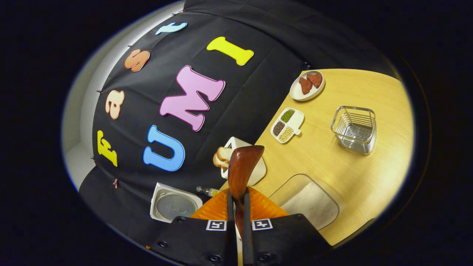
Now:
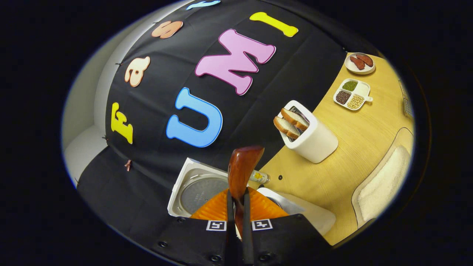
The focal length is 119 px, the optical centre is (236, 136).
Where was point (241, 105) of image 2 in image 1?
[198, 139]
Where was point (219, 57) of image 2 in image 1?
[177, 98]
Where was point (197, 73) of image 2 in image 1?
[161, 113]
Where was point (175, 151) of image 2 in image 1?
[151, 173]
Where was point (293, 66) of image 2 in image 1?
[241, 100]
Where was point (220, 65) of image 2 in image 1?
[178, 106]
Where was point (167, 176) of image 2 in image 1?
[147, 192]
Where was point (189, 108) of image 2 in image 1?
[158, 142]
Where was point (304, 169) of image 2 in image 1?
hidden
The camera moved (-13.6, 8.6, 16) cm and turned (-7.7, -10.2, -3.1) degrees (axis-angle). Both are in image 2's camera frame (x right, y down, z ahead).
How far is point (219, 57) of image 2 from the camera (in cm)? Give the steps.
Same point in image 1: (177, 98)
Lens distortion: too large to triangulate
Depth ≈ 45.7 cm
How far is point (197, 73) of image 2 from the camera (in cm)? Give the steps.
Same point in image 1: (161, 113)
Lens distortion: too large to triangulate
Depth ≈ 49.3 cm
